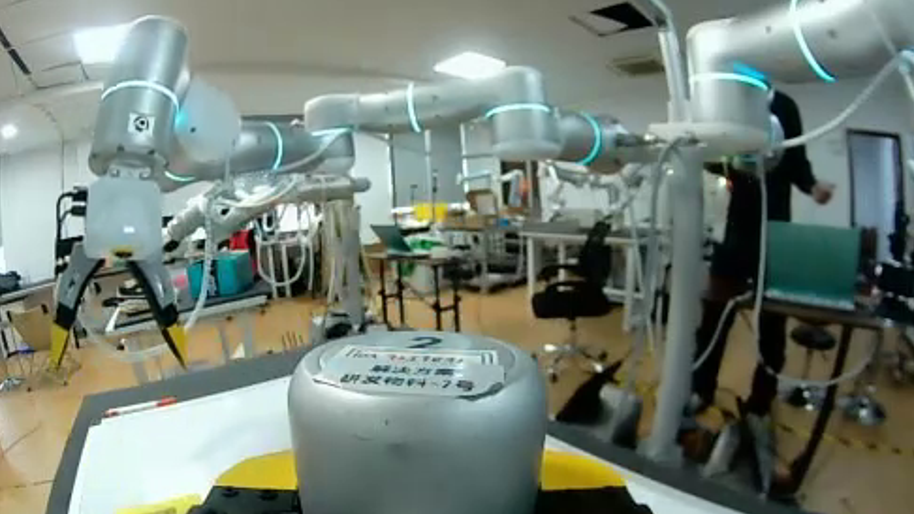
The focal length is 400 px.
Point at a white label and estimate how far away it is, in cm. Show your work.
Position in the image: (369, 369)
Edges: (322, 368), (503, 375)
Span in pixels = √((503 - 322)² + (375 - 368)²) = 181 px
Real span ≈ 3.3 cm
Depth = focal length · real span / span in pixels = 400 · 3.3 / 181 = 7.3 cm
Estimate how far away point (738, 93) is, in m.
0.355
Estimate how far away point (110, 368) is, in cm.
258.3
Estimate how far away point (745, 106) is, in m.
0.355
